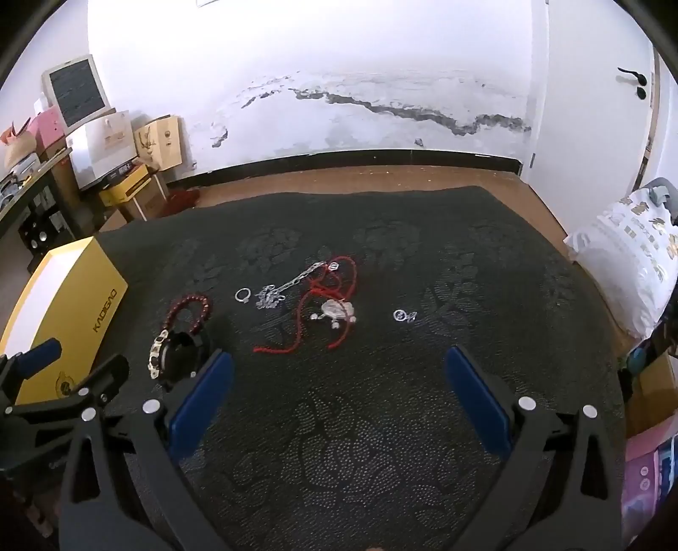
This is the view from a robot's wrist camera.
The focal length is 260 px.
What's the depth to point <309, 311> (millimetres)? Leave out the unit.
269
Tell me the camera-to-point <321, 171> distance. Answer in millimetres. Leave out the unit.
1510
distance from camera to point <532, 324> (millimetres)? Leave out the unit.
235
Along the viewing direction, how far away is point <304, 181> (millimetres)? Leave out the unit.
1435
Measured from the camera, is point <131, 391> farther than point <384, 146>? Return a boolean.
False
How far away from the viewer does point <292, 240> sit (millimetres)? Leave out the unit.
349
